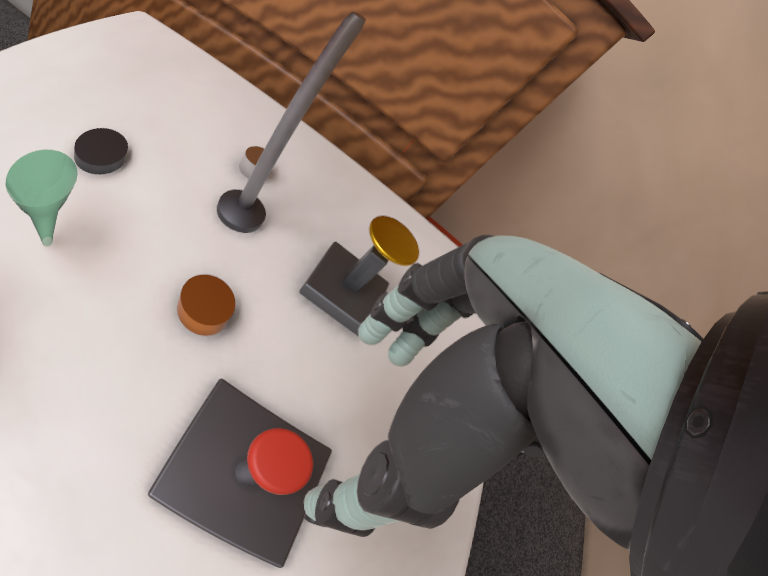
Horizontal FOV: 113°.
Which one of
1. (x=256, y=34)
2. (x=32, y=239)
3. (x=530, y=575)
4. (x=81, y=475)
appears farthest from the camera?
(x=530, y=575)

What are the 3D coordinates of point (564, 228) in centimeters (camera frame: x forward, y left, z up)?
(114.8, -58.2, 19.2)

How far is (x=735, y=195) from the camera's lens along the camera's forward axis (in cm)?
85.2

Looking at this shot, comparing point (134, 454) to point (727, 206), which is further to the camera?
point (727, 206)

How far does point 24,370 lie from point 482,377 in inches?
11.90

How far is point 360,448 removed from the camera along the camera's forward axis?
329 millimetres

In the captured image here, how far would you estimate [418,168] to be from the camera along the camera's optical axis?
2.096 ft

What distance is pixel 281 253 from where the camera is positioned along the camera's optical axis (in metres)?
0.39

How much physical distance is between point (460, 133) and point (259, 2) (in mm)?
402

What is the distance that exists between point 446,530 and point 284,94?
0.67 metres

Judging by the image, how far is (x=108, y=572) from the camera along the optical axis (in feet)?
0.52

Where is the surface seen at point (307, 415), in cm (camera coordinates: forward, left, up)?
(31.7, 6.6, -11.0)

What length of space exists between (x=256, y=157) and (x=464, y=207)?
2.966 feet

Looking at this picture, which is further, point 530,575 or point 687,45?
point 530,575

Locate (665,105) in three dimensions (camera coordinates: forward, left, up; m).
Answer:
(0.798, -0.785, 0.509)

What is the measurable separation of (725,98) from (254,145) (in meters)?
1.22

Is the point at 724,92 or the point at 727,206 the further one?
the point at 727,206

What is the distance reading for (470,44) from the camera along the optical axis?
1.541 feet

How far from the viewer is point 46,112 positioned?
0.28 m

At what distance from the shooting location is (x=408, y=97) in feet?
1.80

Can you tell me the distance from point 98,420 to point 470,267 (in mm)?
267

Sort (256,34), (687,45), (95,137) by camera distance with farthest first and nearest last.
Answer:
1. (687,45)
2. (256,34)
3. (95,137)

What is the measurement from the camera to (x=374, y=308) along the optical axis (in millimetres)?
187
